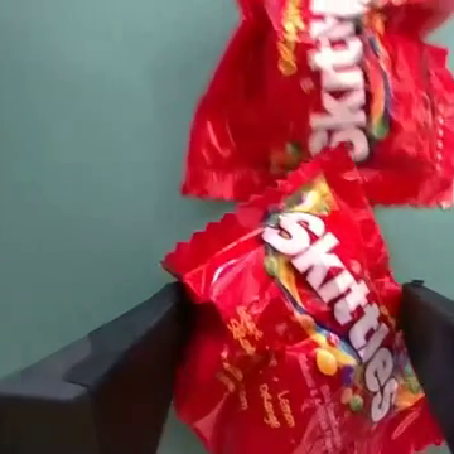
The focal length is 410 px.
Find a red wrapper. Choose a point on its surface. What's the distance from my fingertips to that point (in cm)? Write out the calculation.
Where the fingertips would meet: at (294, 302), depth ≈ 11.0 cm
Red wrapper: at (296, 385), depth ≈ 8.8 cm
Ahead = object depth − fingertip depth = 8.8 − 11.0 = -2.2 cm
Right of the fingertips ≈ -0.2 cm
Down from the fingertips ≈ 1.4 cm
Straight-line distance = √(ahead² + right² + down²) = √((-2.2)² + (-0.2)² + 1.4²) = 2.6 cm
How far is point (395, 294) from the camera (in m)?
0.10
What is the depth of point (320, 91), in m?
0.10
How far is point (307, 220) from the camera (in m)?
0.10
